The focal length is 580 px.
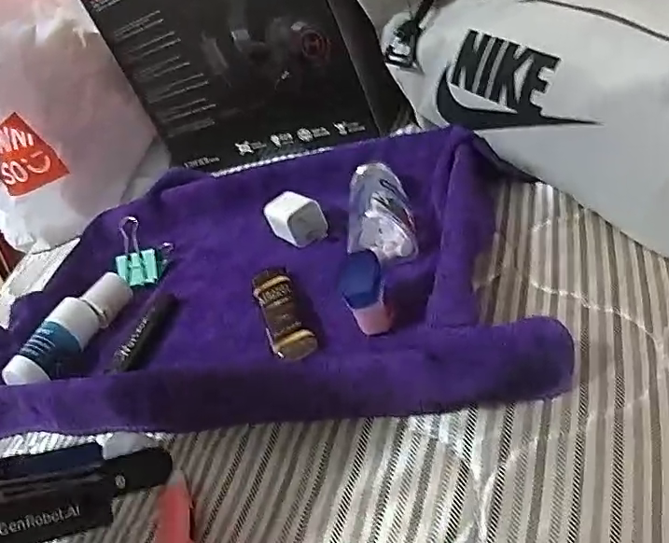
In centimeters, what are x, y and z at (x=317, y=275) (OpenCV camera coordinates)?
(-1.0, 0.2, 34.6)

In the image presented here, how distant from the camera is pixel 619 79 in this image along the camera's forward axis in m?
0.234

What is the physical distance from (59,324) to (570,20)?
362 millimetres

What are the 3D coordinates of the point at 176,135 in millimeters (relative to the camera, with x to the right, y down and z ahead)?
(-149, -137, 534)

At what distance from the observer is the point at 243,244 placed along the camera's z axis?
40.8 centimetres

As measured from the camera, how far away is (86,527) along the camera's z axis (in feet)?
0.596

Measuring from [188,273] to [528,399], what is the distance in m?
0.263

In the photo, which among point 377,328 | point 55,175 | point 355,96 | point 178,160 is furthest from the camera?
point 178,160

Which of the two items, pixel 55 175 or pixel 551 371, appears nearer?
pixel 551 371

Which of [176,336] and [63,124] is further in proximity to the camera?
[63,124]

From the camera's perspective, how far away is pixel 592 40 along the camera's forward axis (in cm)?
24.5

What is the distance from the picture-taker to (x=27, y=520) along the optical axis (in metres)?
0.165

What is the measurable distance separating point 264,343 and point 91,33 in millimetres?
384

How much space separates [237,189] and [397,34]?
0.170 meters

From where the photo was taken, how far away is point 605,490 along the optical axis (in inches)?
7.36

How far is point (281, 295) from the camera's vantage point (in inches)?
12.83

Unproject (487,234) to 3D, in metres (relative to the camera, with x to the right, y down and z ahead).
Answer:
(0.085, -0.023, 0.317)

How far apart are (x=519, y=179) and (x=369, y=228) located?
12.2cm

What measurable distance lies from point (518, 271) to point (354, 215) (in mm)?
99

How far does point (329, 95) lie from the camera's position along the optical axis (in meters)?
0.467

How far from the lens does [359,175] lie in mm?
366

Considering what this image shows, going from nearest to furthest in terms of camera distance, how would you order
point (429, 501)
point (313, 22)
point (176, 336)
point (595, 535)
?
1. point (595, 535)
2. point (429, 501)
3. point (176, 336)
4. point (313, 22)

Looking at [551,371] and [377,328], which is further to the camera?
[377,328]
